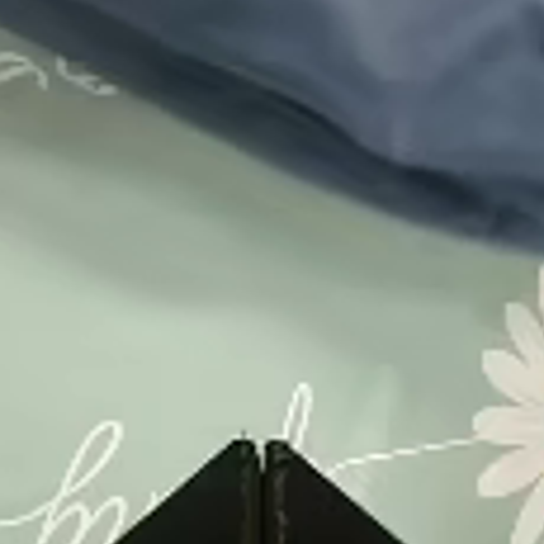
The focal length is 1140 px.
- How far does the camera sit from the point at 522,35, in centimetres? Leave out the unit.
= 40.2
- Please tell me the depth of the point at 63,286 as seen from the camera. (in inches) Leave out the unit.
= 11.7
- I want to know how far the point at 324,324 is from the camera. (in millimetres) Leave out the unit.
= 345
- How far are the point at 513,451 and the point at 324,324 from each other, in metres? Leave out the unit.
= 0.093
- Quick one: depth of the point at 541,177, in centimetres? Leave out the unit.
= 40.4
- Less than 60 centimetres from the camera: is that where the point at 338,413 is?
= Yes
